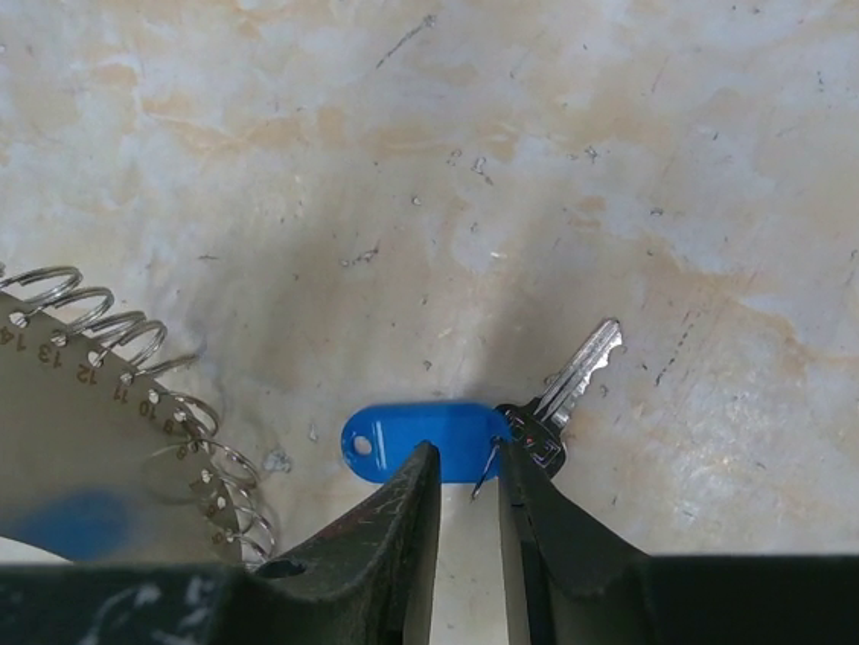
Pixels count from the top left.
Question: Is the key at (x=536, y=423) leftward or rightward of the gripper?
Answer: right

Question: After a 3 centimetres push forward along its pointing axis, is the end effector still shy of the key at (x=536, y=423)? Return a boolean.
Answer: False

